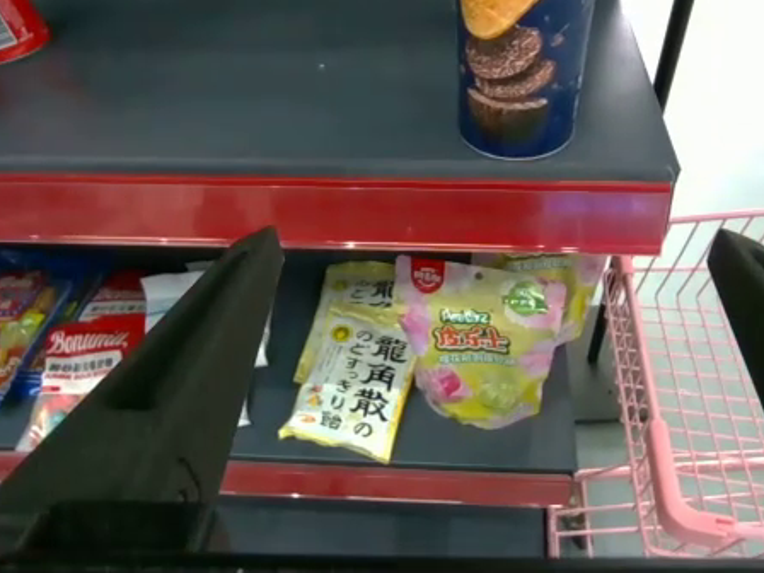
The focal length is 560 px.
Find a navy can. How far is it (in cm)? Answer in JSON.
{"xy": [526, 0], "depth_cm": 23.4}
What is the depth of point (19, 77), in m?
0.388
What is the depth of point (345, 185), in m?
0.296
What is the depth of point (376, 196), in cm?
29.7
